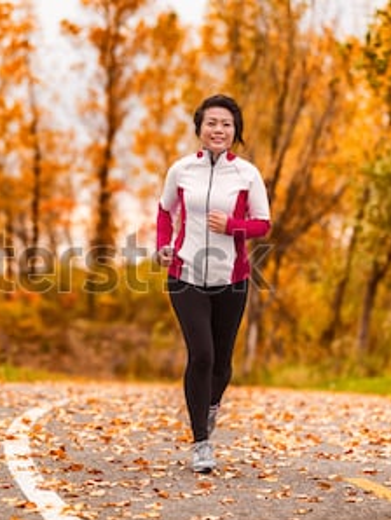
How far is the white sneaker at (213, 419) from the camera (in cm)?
796.7
